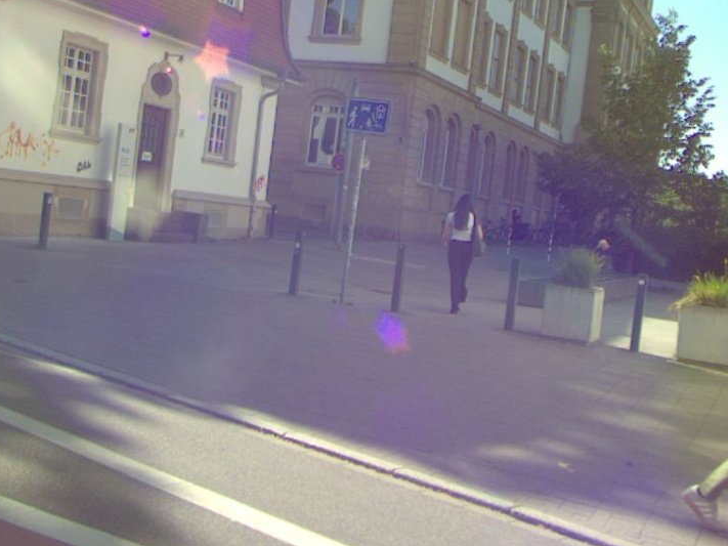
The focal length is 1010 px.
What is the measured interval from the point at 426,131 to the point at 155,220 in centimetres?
1957

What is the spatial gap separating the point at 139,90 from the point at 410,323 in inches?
410

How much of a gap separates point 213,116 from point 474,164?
23112 mm

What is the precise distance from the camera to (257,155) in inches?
1015

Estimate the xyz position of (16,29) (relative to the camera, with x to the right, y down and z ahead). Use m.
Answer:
(-6.19, -4.17, 17.26)

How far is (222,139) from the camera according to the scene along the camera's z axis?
81.2 feet

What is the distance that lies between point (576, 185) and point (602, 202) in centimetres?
107

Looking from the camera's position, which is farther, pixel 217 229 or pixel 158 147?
pixel 217 229

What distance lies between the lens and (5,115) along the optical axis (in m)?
17.3

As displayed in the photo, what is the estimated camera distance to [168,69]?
70.9 ft

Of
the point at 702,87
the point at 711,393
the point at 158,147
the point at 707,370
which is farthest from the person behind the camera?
the point at 702,87

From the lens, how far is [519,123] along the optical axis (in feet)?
165

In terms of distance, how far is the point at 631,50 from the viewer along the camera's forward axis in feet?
215

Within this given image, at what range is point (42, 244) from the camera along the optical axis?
58.3ft

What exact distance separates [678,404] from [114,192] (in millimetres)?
13014

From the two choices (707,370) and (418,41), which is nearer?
(707,370)

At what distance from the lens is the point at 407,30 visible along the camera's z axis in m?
35.7

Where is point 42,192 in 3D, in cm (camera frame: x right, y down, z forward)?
(-603, -146, 1839)

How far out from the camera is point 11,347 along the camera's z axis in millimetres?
9091

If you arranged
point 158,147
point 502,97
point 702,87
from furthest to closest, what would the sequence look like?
point 502,97, point 702,87, point 158,147

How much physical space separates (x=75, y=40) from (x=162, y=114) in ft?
12.0

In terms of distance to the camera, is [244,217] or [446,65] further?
[446,65]

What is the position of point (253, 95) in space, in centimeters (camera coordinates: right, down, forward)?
(-284, -434, 2534)
